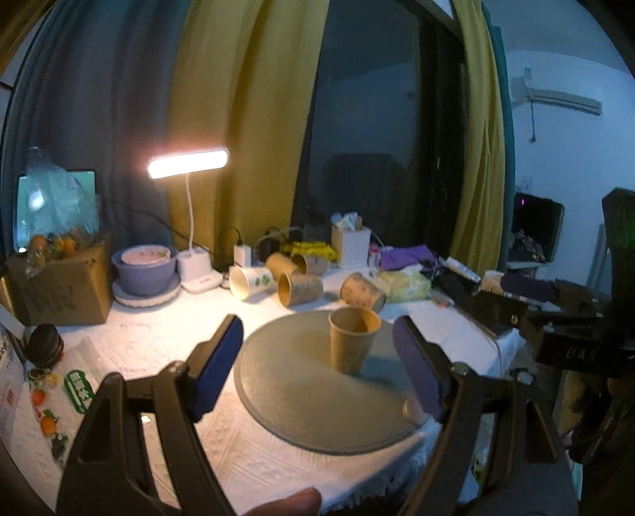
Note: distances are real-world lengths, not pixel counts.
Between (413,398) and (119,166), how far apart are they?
2.420 feet

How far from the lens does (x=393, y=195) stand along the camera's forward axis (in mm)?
1122

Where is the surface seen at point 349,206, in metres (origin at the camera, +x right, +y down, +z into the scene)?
(0.133, -0.200, 0.937)

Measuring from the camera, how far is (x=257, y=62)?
0.44 metres

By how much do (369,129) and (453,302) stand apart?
0.74 metres

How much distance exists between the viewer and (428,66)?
98.8 cm

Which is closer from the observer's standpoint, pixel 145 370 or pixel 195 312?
pixel 145 370

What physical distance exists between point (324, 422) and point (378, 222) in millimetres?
968

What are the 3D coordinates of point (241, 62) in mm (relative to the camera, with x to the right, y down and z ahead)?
(-188, -489, 444)

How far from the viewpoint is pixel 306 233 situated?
32.88 inches

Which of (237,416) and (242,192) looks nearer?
(237,416)

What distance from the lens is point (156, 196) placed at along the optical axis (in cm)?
46.8

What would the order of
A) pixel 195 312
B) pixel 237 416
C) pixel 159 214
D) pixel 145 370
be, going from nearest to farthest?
1. pixel 237 416
2. pixel 145 370
3. pixel 195 312
4. pixel 159 214

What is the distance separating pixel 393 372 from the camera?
1.091 ft

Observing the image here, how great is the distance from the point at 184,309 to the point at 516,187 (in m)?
2.23

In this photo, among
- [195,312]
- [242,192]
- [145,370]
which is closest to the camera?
[145,370]

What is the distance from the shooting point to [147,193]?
0.46 metres

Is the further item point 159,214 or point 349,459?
point 159,214

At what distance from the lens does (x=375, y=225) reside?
1.09 metres

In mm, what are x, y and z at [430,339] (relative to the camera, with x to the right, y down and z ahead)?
(221, 159, 417)

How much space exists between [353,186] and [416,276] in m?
0.49

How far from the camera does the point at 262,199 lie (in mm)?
625

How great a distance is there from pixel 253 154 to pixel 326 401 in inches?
21.73
